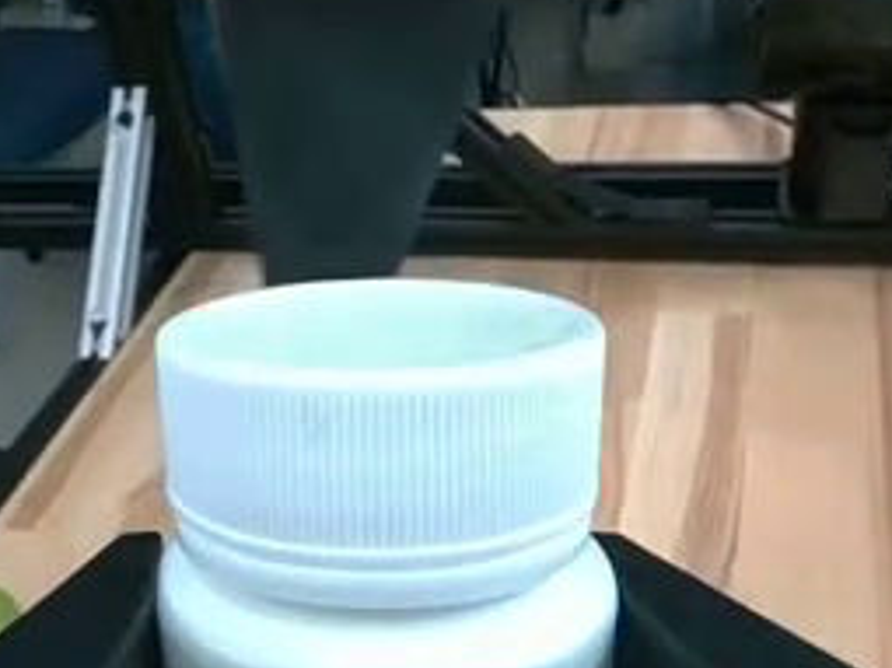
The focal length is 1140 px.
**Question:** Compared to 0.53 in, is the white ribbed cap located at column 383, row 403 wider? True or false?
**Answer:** true

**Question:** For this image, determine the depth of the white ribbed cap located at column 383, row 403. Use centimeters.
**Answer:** It's about 7.3 cm away.

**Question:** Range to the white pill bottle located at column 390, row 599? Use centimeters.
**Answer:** I'd estimate 7.7 cm.

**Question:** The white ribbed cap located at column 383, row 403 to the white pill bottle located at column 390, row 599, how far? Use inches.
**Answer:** Best guess: 0.5 in.

